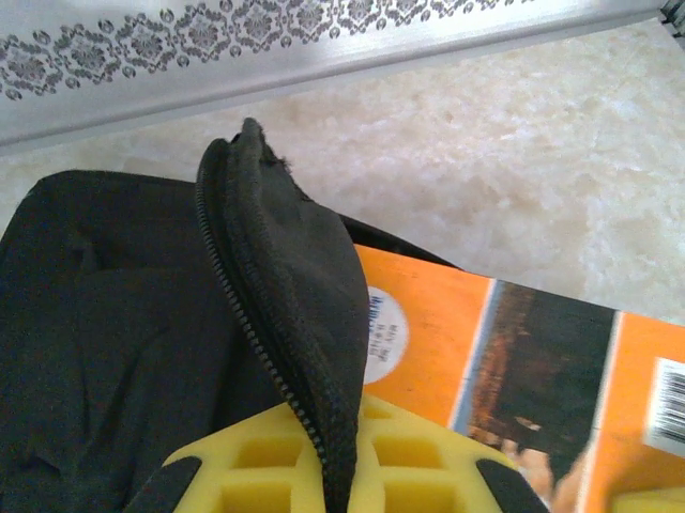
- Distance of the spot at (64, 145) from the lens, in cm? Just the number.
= 47.2
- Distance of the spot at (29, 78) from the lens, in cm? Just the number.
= 43.1
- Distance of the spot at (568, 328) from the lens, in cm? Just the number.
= 17.9
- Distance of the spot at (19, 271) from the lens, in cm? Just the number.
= 34.7
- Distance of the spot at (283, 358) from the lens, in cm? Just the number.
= 7.0
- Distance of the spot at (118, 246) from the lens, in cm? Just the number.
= 36.0
